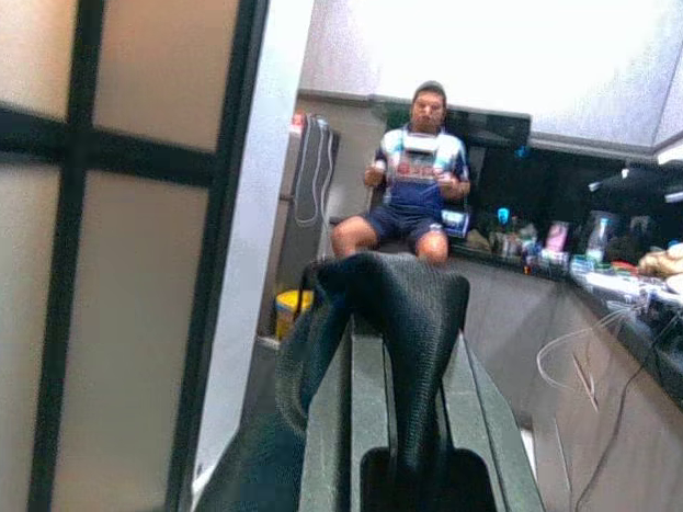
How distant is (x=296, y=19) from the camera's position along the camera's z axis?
1.131 meters

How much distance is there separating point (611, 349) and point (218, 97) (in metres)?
1.150

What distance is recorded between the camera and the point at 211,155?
101.9 cm

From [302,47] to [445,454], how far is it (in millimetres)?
1268

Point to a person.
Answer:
[417, 194]

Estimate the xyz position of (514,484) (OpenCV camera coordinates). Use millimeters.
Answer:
(25, 33, 64)

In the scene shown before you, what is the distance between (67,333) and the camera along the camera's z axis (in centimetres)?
91.5

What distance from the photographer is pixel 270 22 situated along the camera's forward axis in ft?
3.423

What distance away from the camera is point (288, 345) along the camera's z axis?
106 mm

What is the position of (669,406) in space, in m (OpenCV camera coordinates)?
(0.569, 0.260, 0.768)

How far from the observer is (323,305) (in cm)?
9.9

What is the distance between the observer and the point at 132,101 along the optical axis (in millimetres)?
889

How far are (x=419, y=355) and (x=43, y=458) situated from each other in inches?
45.05

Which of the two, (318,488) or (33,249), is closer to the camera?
(318,488)

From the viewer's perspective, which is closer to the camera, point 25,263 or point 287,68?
point 25,263

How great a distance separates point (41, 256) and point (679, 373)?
1124 millimetres

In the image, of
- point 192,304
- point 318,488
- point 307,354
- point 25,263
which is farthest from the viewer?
point 192,304

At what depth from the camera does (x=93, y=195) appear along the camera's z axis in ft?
2.896
